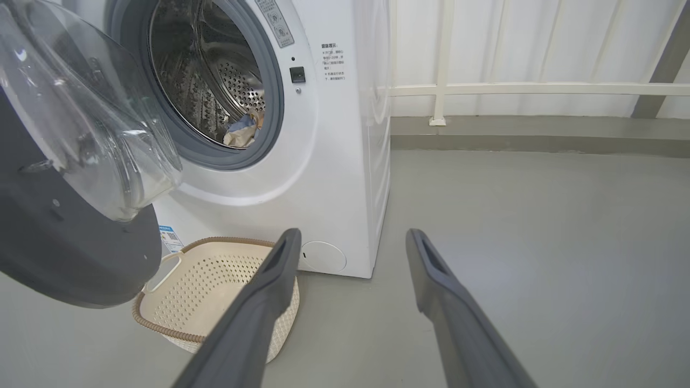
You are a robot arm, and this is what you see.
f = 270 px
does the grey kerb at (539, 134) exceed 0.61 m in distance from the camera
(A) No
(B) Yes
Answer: B
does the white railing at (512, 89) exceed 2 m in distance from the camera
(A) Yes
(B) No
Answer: B
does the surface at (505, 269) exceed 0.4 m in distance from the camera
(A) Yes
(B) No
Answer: A
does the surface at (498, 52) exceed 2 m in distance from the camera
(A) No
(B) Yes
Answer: A
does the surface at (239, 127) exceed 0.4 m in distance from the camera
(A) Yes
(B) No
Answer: A
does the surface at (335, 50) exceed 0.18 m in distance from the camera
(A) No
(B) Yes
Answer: B
